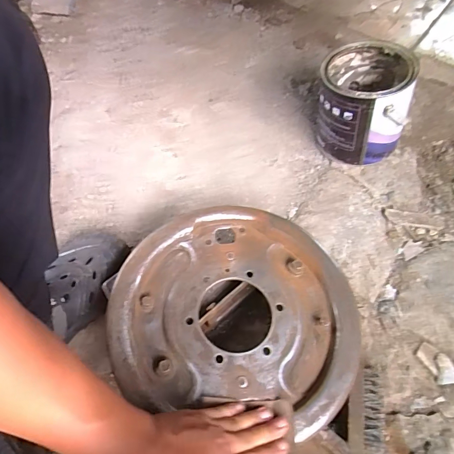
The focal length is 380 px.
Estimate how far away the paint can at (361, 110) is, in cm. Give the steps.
Endpoints: (365, 41), (365, 165)
Actual size ≈ 21.6 cm
Size in the image = 165 - 41 = 124 px
Distance = focal length · actual size / size in the image = 380 · 21.6 / 124 = 66.2 cm
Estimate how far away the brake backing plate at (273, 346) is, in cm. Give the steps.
Endpoints: (106, 324), (360, 324)
Actual size ≈ 31.3 cm
Size in the image = 360 - 106 = 254 px
Distance = focal length · actual size / size in the image = 380 · 31.3 / 254 = 46.8 cm
